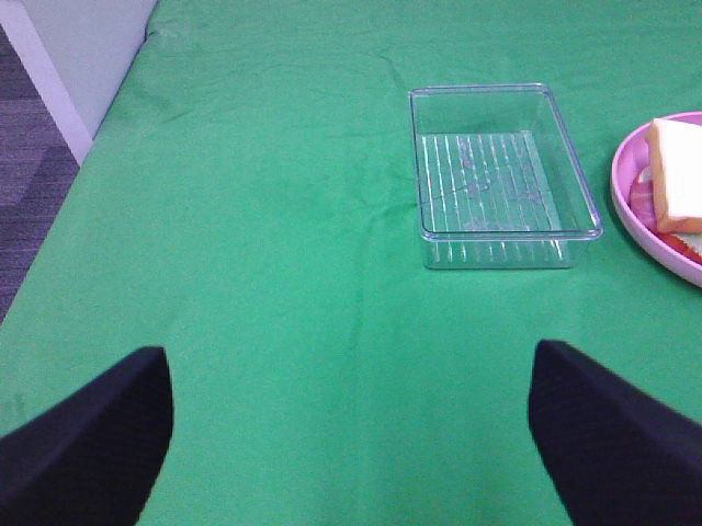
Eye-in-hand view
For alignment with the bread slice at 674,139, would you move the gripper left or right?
Right.
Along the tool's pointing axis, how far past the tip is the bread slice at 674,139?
34.3 centimetres.
